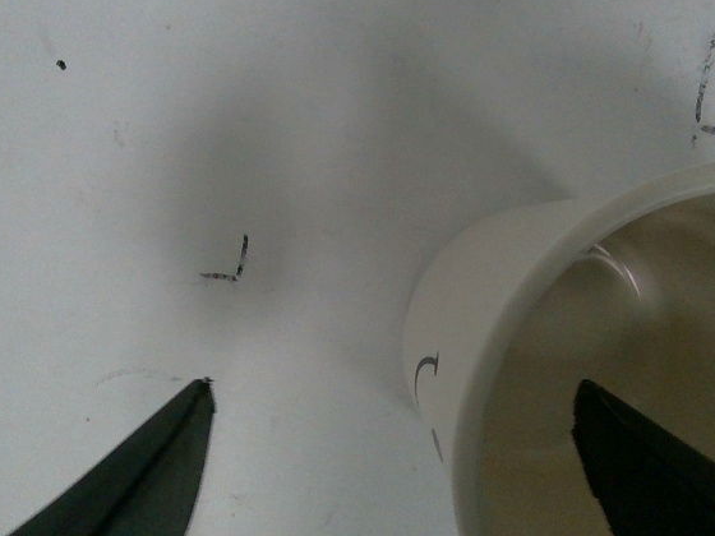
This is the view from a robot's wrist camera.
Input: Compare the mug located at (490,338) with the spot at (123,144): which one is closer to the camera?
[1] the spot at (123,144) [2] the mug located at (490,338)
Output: 2
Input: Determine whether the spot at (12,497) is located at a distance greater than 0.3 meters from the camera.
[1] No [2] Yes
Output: 1
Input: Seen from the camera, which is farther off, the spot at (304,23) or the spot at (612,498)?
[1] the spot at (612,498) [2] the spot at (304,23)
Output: 2
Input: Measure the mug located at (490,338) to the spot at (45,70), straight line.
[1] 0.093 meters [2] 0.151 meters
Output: 2
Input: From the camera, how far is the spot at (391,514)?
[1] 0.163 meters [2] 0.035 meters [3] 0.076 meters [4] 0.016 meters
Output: 1
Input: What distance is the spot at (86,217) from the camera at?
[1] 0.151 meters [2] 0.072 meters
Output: 1
